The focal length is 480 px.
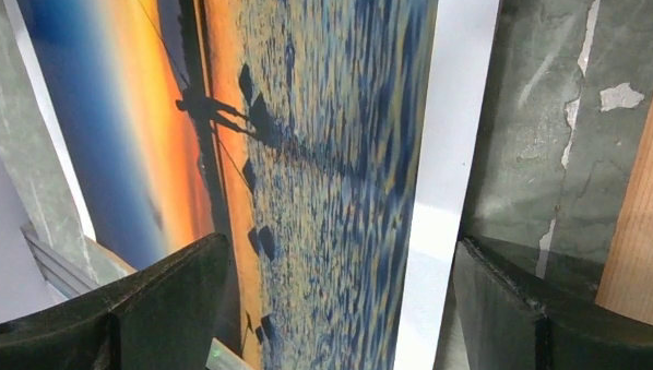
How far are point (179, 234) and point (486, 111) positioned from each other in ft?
0.657

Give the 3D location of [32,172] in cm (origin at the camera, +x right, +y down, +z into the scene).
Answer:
(-25.6, -1.1, 43.0)

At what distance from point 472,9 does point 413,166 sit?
0.049 metres

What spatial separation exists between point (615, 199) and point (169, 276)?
0.353 feet

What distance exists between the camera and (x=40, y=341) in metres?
0.069

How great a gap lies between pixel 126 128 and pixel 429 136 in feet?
0.617

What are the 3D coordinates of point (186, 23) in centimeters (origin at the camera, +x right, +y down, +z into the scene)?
(-5.5, -6.4, 19.0)

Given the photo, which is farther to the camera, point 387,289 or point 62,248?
point 62,248

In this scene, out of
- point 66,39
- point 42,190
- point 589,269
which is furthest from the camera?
point 42,190

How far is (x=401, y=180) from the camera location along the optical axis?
15.0cm

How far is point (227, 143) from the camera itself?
0.205m

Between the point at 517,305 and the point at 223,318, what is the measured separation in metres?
0.225

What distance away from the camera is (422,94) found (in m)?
0.131

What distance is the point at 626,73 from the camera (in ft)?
0.325

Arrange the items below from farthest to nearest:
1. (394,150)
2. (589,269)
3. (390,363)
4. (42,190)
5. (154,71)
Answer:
(42,190) → (154,71) → (390,363) → (394,150) → (589,269)

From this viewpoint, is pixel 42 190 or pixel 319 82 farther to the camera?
pixel 42 190

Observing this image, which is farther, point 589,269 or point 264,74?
point 264,74

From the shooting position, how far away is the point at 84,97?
0.919ft

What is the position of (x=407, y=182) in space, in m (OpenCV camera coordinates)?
(0.026, -0.001, 0.148)

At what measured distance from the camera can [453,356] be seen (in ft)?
0.577

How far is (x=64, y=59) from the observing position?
27.6cm

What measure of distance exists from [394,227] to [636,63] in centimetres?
8.7

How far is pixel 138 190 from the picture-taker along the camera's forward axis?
0.939ft
